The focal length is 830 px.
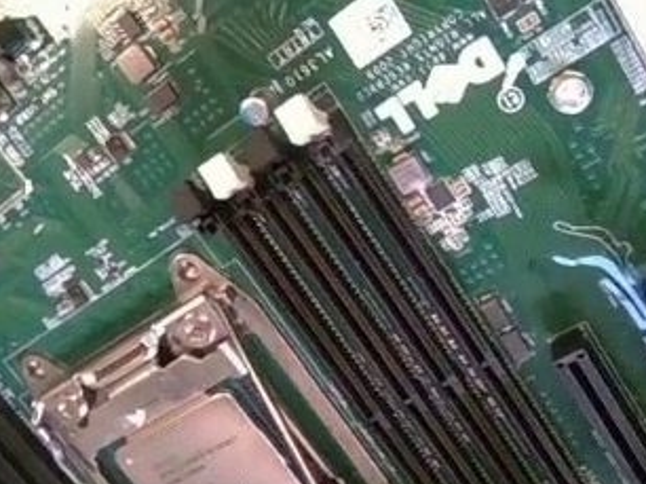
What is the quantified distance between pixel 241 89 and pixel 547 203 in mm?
69

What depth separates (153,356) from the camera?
20.2 cm

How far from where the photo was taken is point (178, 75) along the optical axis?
0.601 feet

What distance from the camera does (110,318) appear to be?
0.208m

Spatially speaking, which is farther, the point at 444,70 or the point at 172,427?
the point at 172,427

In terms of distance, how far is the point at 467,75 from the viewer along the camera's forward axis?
17.2cm

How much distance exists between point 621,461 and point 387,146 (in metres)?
0.089

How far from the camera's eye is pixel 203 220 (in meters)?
0.177

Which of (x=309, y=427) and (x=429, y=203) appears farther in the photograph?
(x=309, y=427)

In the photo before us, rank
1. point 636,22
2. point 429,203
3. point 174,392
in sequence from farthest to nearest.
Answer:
point 174,392, point 429,203, point 636,22

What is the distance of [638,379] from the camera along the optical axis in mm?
187

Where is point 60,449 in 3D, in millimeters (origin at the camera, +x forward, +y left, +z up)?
(222, 73, -57)

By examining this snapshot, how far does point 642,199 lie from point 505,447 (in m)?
0.064

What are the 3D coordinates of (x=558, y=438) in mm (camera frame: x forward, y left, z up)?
(195, -56, -47)

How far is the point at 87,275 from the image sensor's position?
0.205 m

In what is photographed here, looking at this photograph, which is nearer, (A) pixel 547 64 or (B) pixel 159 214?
(A) pixel 547 64

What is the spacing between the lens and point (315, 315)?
191 millimetres

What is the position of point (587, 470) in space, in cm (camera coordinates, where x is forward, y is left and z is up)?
(19.7, -6.4, -5.5)

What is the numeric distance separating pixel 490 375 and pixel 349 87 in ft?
0.232

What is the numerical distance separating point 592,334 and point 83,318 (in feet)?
0.404

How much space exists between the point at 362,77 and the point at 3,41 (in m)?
0.076

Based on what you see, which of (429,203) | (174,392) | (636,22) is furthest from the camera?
(174,392)

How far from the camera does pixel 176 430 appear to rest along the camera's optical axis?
206 mm
